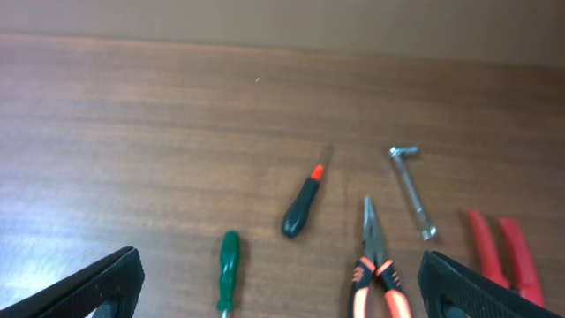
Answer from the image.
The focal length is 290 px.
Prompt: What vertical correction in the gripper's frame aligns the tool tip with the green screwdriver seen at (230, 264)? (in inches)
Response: 5 down

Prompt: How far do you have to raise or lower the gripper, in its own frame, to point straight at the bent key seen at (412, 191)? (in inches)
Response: 4 down

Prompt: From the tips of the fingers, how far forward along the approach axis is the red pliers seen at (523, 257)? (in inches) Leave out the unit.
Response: 6

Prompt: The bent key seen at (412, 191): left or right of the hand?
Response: right

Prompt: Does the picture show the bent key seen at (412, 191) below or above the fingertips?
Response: Above.

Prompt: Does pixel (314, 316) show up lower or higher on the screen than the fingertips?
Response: Lower.

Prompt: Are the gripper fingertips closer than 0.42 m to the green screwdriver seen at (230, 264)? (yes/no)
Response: Yes.

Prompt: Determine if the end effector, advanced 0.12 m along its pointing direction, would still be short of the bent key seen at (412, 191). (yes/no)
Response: Yes.

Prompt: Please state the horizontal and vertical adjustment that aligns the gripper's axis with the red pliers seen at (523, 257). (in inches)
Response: 9 to the right, then 5 down

